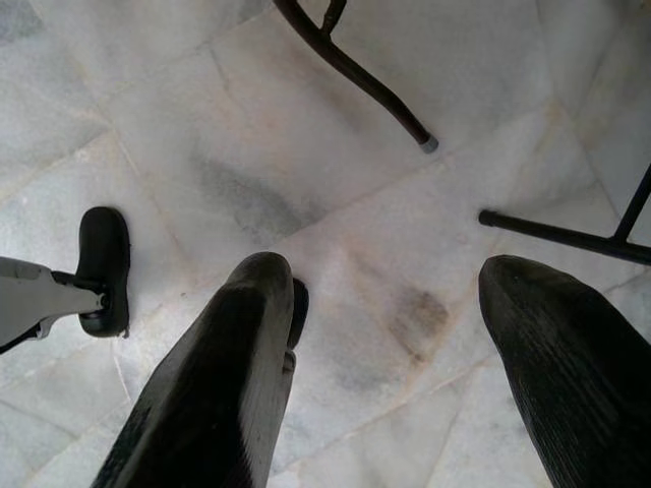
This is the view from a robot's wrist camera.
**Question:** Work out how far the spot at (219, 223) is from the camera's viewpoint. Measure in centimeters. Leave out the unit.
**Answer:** 63.8

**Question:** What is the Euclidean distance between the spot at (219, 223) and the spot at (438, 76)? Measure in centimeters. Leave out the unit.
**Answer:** 41.6

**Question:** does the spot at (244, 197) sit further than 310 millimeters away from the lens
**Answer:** yes

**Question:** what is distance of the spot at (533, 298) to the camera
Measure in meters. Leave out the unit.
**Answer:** 0.076

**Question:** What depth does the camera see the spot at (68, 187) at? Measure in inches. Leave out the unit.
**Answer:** 24.7

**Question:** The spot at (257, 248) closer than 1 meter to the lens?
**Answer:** yes

